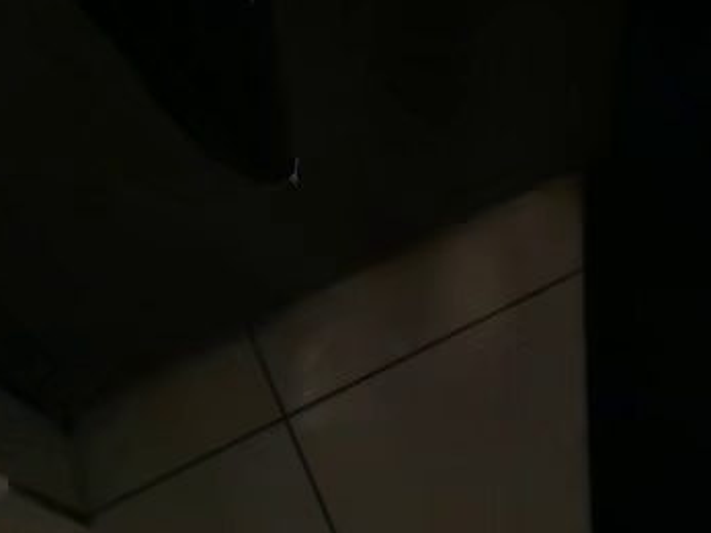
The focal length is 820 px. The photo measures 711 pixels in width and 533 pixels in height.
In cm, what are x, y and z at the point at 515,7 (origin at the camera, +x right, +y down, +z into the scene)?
(10.9, -17.7, 54.1)

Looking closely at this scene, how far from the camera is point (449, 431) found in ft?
2.203

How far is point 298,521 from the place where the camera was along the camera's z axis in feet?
2.152

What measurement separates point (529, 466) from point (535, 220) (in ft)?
0.789

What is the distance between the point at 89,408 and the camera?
0.731m

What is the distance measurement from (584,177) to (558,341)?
0.180m

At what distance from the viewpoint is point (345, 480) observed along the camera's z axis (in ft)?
2.188

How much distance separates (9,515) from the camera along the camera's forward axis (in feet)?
2.035

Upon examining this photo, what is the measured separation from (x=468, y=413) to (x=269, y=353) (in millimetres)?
188

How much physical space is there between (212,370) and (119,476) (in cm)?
11.5

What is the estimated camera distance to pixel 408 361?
711 millimetres

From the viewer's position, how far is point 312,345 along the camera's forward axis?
73.7 centimetres

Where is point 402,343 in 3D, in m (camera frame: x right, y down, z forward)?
(0.044, 0.068, 0.722)

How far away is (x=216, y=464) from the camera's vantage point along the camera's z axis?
2.278 ft

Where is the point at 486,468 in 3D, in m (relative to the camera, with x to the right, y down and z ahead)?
(0.107, 0.164, 0.647)

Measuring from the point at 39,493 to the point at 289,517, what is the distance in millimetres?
186

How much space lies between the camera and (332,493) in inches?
26.07

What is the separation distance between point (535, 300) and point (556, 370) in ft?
0.234
